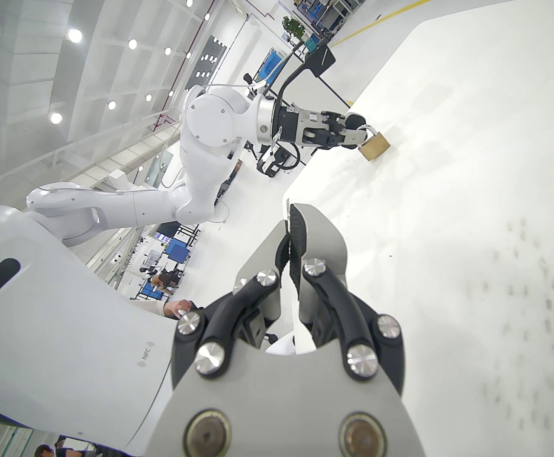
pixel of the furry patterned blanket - Not in the image
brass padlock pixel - (375, 146)
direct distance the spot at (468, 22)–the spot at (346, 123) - 29.3 centimeters
